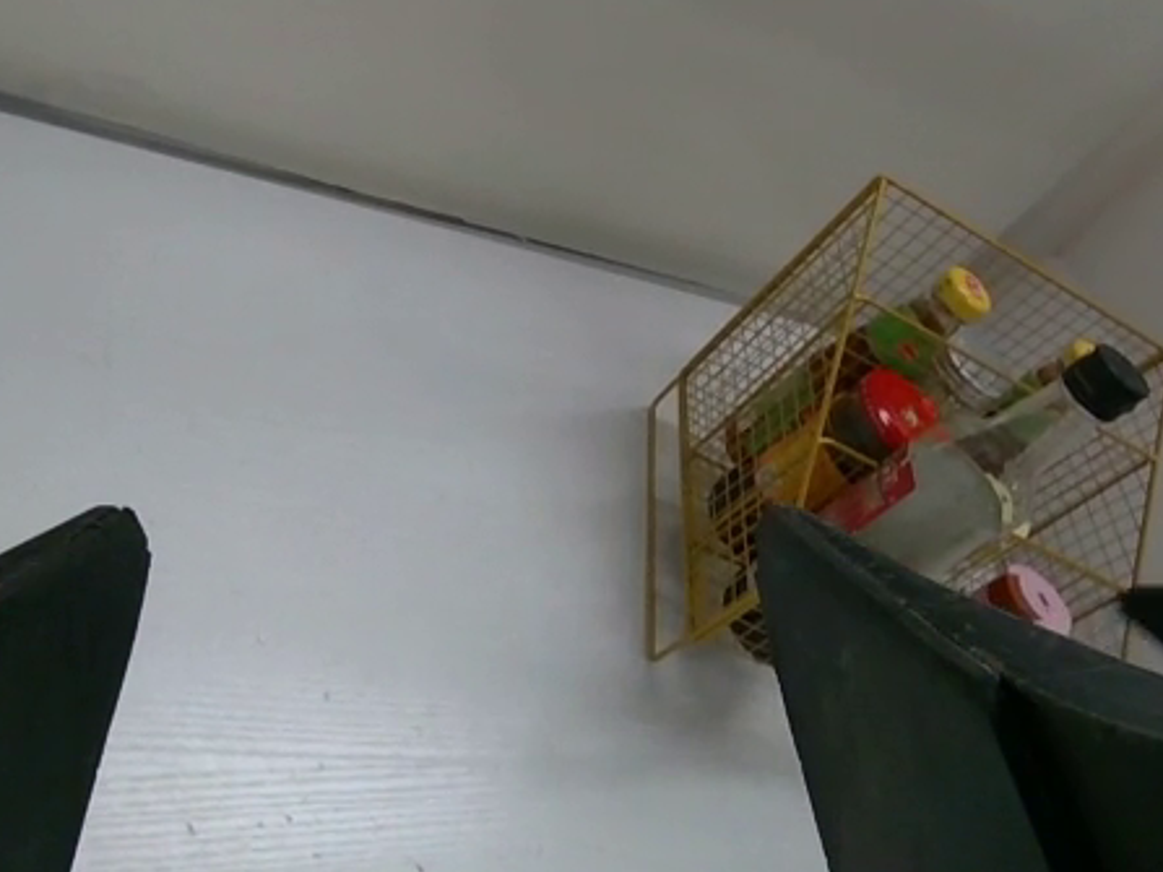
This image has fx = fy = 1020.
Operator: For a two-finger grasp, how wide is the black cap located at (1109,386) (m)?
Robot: 0.032 meters
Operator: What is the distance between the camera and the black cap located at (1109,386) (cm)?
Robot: 44.7 centimeters
